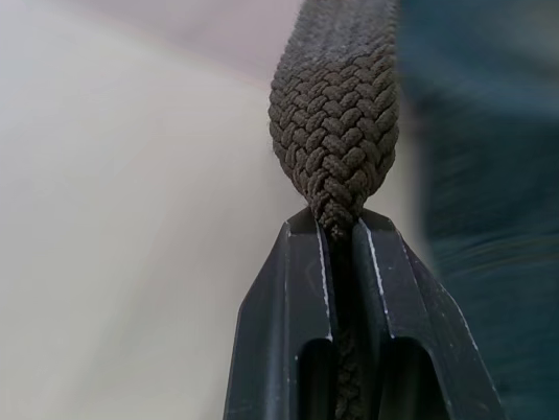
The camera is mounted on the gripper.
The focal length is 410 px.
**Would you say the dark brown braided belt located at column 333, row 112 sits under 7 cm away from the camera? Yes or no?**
no

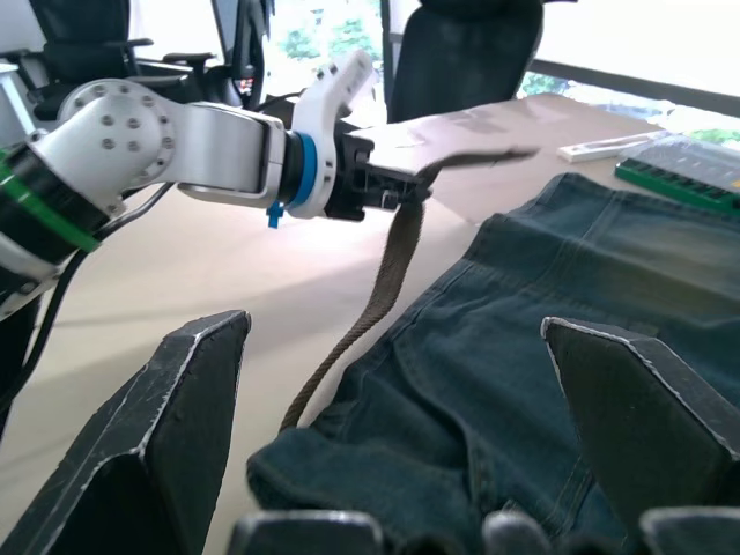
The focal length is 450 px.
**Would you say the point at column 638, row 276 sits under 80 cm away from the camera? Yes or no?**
yes

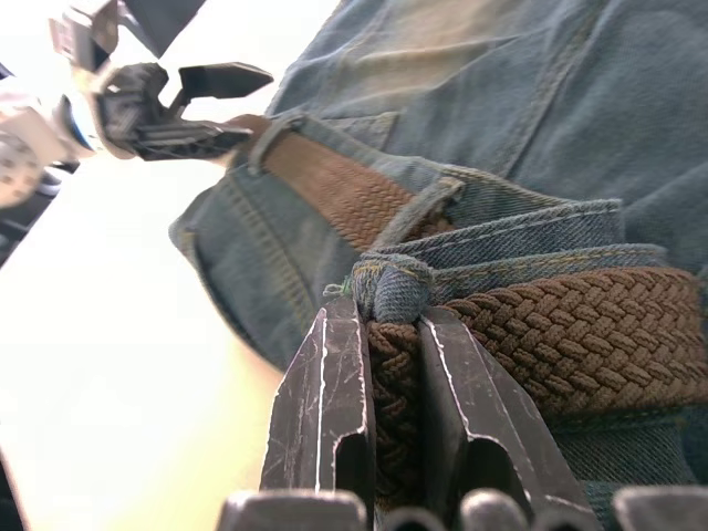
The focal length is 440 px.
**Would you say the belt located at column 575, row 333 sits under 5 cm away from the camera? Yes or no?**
no

